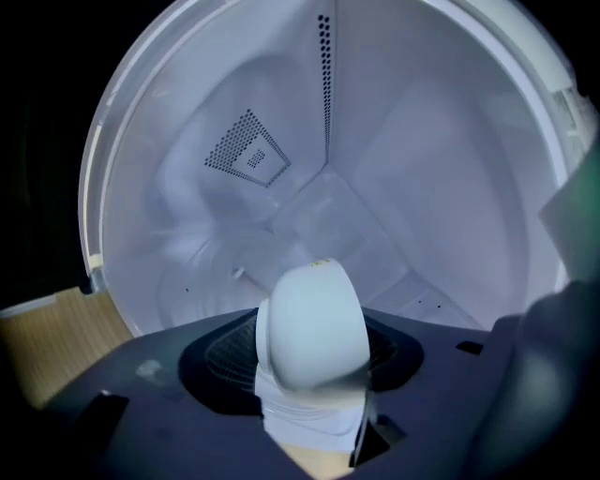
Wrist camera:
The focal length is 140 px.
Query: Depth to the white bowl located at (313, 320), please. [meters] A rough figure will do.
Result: 0.06
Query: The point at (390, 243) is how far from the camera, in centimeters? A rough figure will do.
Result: 25
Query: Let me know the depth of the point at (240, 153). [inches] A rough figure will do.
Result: 4
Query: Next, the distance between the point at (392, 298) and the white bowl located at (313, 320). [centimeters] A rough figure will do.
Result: 27
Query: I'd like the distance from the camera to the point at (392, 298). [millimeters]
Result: 247
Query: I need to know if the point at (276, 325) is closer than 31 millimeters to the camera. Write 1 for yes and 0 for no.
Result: 0
